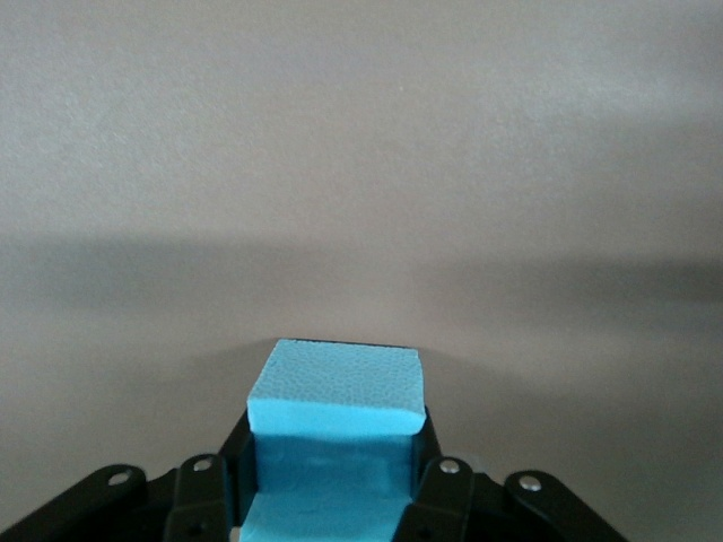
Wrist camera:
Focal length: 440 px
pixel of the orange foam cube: No orange foam cube in view
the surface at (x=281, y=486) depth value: 136 mm
